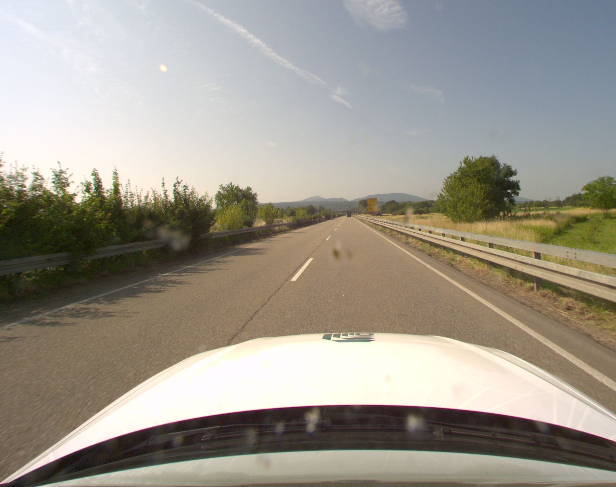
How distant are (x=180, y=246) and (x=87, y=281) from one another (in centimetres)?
472

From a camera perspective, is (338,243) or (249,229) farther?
(249,229)

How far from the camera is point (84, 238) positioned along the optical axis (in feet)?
28.0

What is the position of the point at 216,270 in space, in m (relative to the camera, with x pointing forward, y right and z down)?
(9.54, -2.54, 0.72)

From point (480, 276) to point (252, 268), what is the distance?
6.26 meters

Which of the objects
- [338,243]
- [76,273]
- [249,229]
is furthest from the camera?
[249,229]

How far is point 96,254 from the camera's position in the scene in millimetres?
9137

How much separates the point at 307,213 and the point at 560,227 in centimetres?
3375

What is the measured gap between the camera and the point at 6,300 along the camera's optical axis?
284 inches

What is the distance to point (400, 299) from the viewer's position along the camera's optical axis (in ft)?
18.3

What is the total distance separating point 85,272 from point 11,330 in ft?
13.7

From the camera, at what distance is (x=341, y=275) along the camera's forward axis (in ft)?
26.2

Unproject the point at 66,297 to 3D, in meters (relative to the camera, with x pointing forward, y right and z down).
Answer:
(7.10, -4.78, 1.02)

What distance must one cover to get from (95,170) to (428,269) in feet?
33.2

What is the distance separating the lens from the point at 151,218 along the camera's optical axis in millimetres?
11703

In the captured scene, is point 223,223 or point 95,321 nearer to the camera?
point 95,321

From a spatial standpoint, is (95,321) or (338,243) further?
(338,243)

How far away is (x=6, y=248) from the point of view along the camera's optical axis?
7175mm

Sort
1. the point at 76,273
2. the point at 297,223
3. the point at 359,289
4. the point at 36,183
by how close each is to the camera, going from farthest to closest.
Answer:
the point at 297,223
the point at 76,273
the point at 36,183
the point at 359,289

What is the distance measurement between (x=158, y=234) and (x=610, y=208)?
77.3m

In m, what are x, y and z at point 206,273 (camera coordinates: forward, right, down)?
(9.08, -2.68, 0.77)

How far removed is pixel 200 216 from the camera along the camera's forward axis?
14.1 m

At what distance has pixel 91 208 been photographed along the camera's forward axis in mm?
8411
